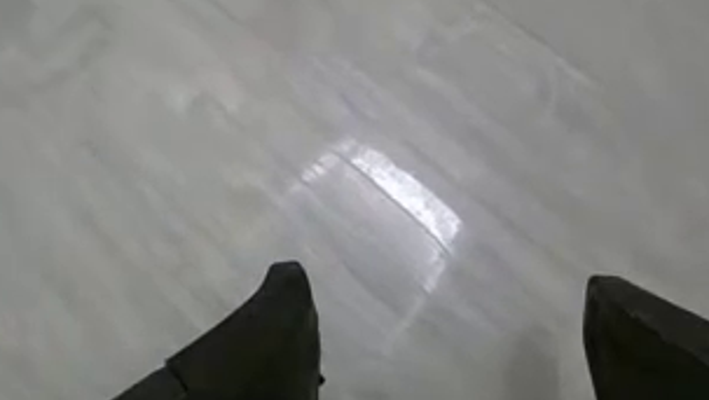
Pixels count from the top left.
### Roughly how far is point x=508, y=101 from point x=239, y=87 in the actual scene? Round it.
roughly 2in

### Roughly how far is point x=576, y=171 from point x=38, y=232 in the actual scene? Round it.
roughly 4in

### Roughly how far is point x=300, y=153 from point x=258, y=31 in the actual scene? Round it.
roughly 1in

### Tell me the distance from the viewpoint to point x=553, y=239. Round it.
roughly 5in

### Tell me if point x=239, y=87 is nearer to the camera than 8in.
yes

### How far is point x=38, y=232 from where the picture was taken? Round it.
roughly 5in

